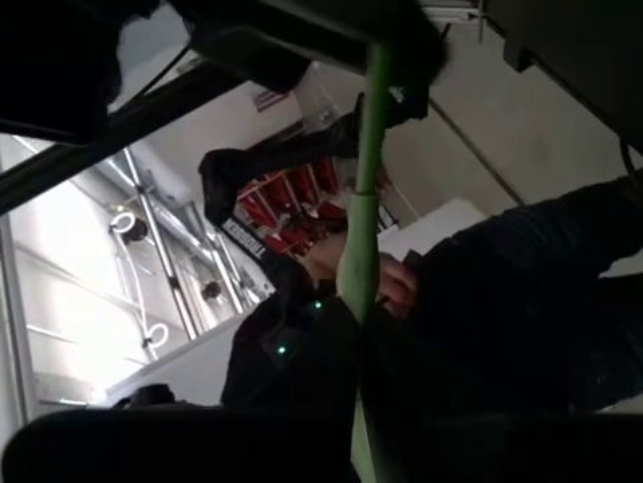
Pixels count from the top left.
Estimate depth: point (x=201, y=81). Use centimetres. Estimated at 52 centimetres.
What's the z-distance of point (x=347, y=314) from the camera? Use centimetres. Close to 9 centimetres.
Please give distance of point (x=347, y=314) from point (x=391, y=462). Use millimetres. Around 31 millimetres, point to point.
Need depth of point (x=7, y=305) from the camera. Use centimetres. Looks like 263 centimetres.
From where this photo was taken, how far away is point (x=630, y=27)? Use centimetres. That's 35 centimetres.
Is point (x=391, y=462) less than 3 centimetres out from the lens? no
